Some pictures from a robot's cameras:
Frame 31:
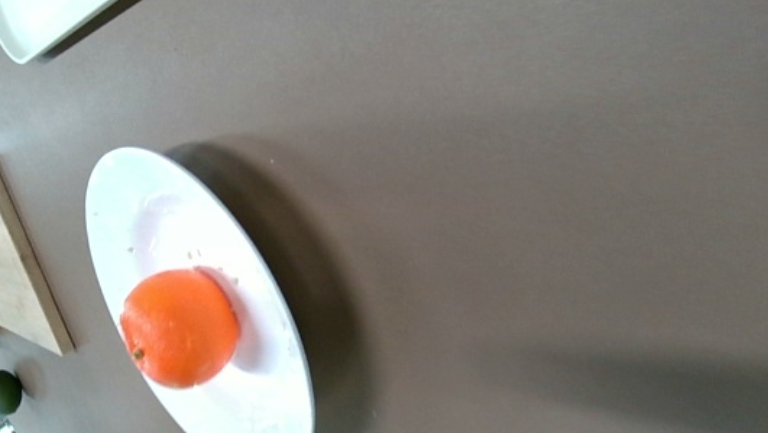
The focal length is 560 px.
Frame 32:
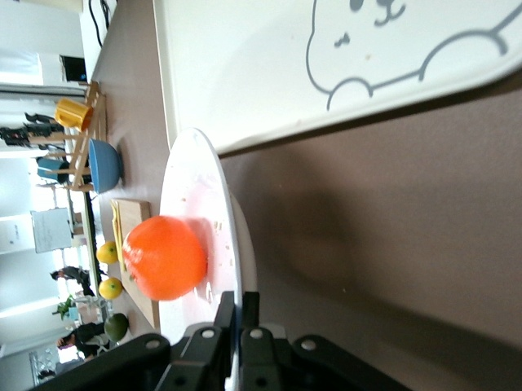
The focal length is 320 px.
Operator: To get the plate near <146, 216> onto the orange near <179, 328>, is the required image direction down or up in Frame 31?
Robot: Down
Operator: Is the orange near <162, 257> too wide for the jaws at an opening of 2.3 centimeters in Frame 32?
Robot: Yes
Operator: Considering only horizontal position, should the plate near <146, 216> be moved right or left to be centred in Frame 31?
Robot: Right
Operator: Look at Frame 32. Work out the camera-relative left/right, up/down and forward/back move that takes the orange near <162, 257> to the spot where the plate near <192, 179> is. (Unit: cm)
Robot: 1.9 centimeters to the right, 6.0 centimeters up and 1.3 centimeters forward
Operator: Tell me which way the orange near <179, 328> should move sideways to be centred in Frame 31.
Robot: Right
